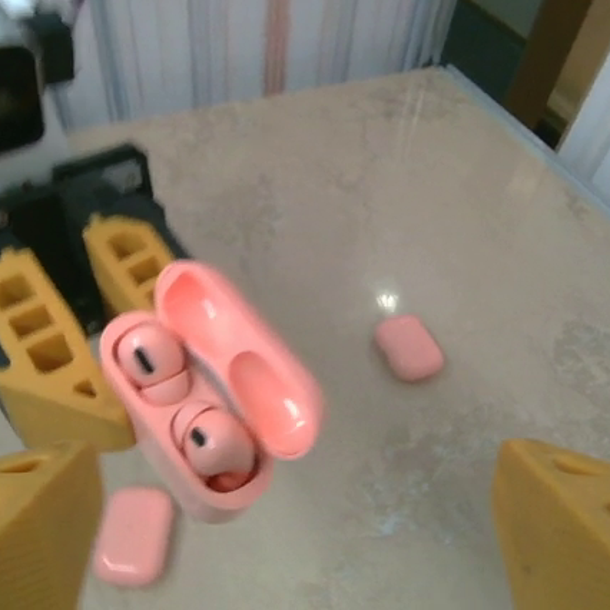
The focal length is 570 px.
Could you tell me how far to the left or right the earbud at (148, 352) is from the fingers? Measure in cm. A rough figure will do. left 4 centimetres
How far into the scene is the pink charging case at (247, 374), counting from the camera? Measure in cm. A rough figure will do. 14 centimetres
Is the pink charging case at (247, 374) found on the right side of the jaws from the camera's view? nope
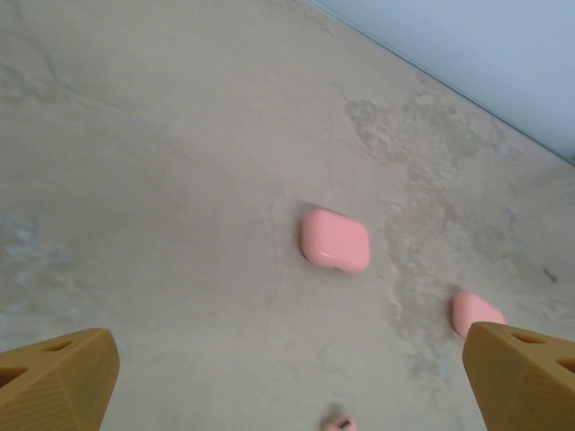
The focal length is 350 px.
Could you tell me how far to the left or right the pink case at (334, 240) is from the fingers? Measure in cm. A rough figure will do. right 4 centimetres
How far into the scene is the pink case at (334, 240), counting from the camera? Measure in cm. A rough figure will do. 27 centimetres
